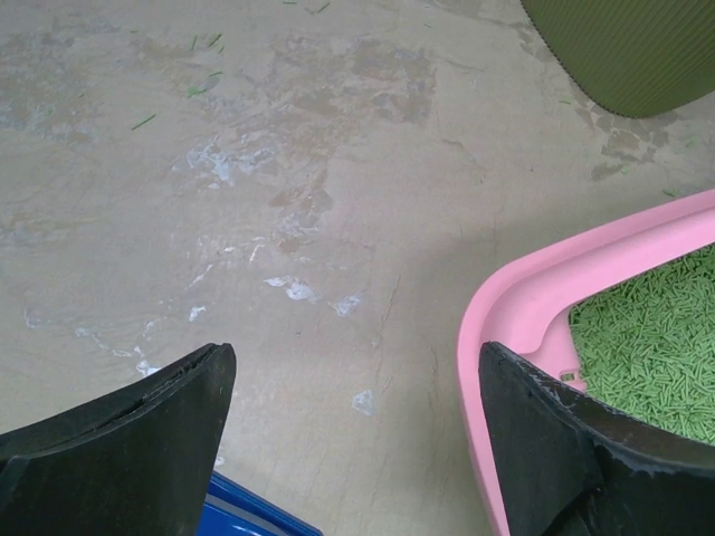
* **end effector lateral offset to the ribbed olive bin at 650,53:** 0.212 m to the right
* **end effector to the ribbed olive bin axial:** 0.282 m
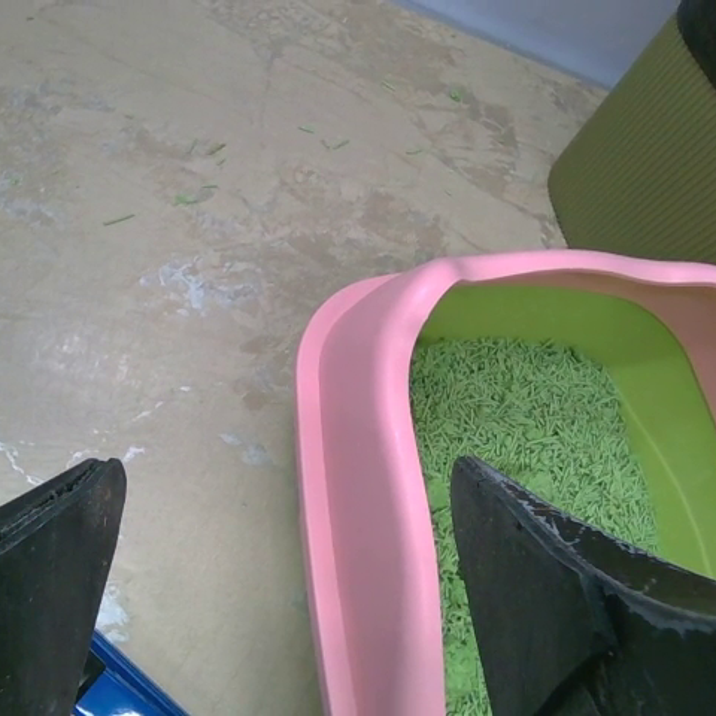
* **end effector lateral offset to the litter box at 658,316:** 0.219 m to the right
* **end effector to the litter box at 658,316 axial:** 0.206 m
